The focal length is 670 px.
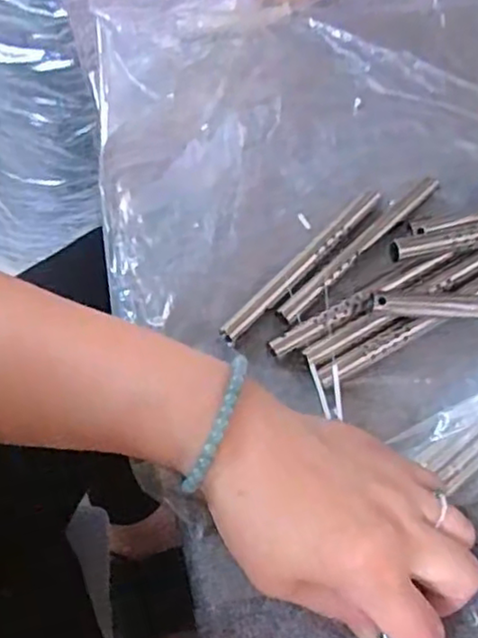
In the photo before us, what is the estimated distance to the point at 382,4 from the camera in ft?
1.351

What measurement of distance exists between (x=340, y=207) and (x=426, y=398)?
0.362 feet

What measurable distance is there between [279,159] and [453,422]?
166 millimetres

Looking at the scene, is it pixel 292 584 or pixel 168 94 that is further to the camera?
pixel 168 94

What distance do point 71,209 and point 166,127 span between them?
470 mm

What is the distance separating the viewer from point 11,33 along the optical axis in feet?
2.072

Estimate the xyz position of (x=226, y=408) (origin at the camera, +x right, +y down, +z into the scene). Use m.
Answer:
(-0.005, 0.035, 0.256)

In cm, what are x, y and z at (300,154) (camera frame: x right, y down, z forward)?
(3.2, -8.6, 38.1)

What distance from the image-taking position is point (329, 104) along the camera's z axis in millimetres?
391

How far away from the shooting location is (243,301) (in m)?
0.344

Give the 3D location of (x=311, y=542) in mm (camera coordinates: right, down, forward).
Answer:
(28, 85, 248)

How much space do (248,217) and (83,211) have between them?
0.502m

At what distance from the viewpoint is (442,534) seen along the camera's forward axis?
10.57 inches

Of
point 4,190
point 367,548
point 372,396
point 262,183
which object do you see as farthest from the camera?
point 4,190

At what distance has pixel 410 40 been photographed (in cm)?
40.4

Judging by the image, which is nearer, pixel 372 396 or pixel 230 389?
pixel 230 389

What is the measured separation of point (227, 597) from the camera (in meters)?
0.288

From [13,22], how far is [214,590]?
537 mm

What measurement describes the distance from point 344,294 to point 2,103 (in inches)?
20.27

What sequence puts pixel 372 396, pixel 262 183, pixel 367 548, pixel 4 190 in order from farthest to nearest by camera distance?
pixel 4 190, pixel 262 183, pixel 372 396, pixel 367 548

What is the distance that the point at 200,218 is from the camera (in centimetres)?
35.7

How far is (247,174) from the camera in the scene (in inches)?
14.63

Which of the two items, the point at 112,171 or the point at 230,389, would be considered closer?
the point at 230,389
